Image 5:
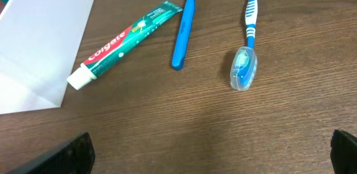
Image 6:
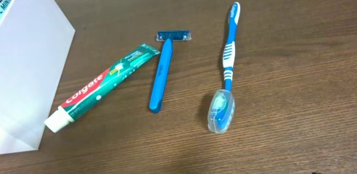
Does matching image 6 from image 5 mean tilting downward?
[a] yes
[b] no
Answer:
b
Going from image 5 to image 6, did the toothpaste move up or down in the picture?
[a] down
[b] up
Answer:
a
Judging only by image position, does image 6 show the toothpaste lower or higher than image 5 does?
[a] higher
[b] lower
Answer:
b
